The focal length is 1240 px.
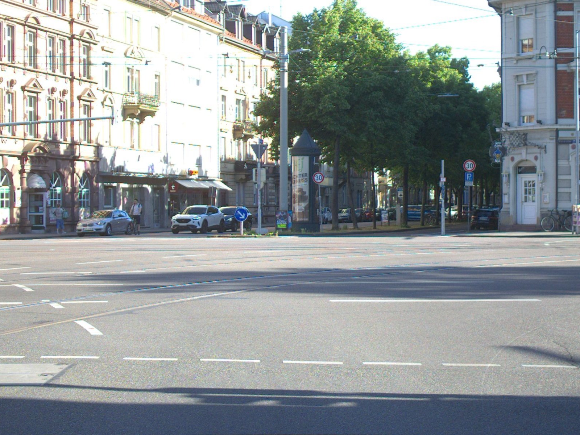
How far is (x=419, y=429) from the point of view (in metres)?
8.03

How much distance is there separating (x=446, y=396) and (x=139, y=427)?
2526mm

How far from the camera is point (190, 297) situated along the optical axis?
17232 mm

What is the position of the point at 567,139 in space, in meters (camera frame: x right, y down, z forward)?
(12.83, -3.59, 57.54)

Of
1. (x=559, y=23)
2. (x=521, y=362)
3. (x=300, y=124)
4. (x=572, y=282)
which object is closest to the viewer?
(x=521, y=362)

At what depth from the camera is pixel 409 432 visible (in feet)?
26.1

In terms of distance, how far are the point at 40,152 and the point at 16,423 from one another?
6090 cm

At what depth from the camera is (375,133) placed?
68.4 meters

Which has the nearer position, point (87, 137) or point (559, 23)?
point (559, 23)

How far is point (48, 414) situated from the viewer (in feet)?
27.1

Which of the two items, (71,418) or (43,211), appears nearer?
(71,418)

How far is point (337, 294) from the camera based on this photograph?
18012mm

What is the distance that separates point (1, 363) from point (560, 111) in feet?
163

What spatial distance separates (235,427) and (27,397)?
1.65m

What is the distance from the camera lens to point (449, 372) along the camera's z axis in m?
10.6

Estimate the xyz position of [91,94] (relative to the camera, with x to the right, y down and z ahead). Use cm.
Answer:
(-1183, -729, 7401)

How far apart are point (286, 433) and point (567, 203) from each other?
5145cm

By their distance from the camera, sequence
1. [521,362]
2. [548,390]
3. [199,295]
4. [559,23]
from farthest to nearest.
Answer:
[559,23] > [199,295] > [521,362] > [548,390]

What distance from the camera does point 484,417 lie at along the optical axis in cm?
854

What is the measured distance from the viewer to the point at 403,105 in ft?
227

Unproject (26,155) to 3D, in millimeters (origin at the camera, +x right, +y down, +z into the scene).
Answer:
(-14238, -3313, 67020)

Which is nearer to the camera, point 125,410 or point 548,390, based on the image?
point 125,410

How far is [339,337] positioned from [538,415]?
4.31 m
